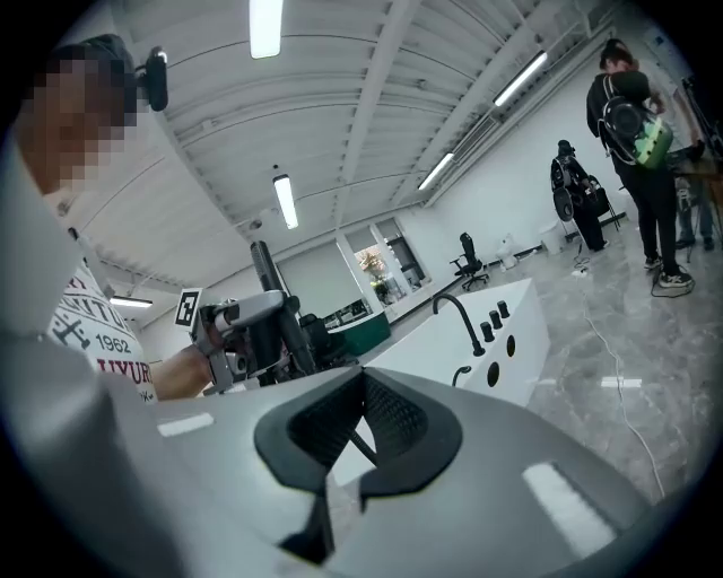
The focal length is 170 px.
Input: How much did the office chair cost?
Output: Can't tell from the photo.
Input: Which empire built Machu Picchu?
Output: The Inca Empire
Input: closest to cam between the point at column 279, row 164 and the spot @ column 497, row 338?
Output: The spot @ column 497, row 338
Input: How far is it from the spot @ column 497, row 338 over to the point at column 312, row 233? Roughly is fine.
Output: 13 feet
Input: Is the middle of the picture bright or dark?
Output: Bright
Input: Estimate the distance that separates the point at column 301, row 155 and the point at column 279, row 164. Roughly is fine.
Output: 1 foot
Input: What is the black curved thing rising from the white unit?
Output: It looks like a black gooseneck faucet.
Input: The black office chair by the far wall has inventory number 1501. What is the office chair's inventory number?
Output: The office chair's inventory number is 1501.
